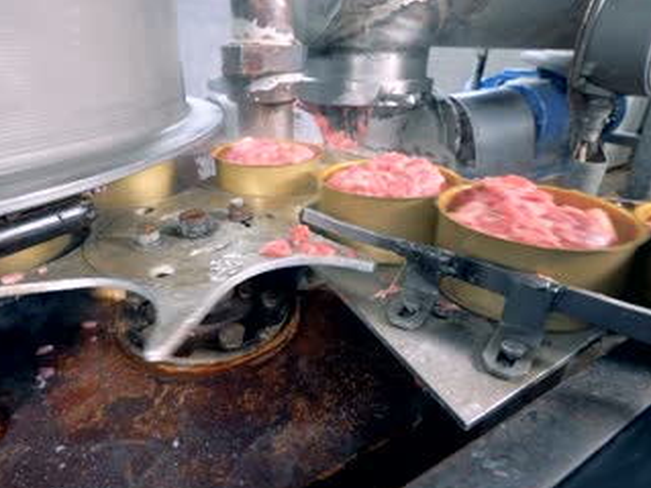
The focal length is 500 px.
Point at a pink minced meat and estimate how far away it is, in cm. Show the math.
Position in the image: (531, 215)
Edges: (456, 199), (617, 235)
Size in pixels = √((617 - 456)² + (235 - 199)²) = 165 px
Physical size ≈ 7.9 cm
Distance = focal length × physical size / size in pixels = 500 × 7.9 / 165 = 23.9 cm
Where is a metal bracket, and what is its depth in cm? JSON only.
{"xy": [178, 262], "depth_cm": 25.4}
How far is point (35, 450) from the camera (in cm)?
21.4
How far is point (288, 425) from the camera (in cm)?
22.7
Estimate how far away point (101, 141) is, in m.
0.240
